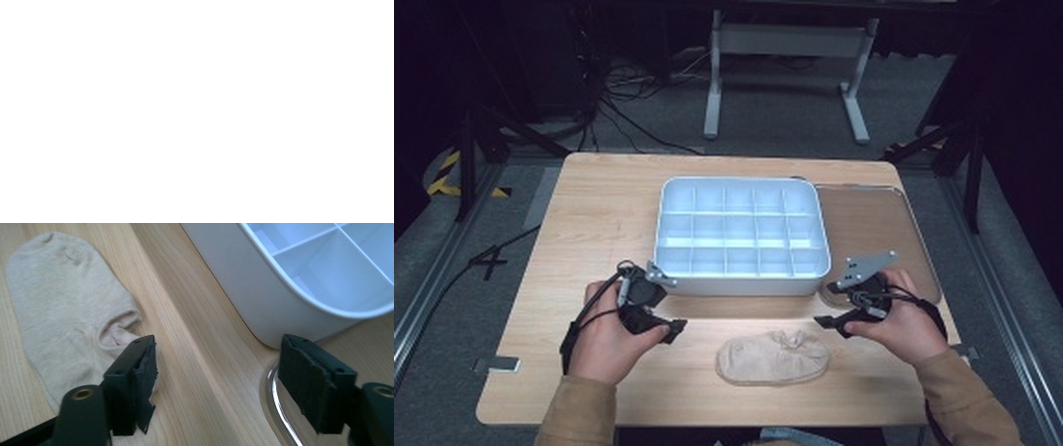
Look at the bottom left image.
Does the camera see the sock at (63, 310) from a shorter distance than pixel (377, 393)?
No.

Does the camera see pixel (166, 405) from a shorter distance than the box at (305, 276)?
Yes.

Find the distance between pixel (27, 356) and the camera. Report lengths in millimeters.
159 millimeters.

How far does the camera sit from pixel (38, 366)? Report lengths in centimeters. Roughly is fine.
15 centimeters.

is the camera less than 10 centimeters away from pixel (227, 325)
No.

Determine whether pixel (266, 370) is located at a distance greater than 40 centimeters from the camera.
No.

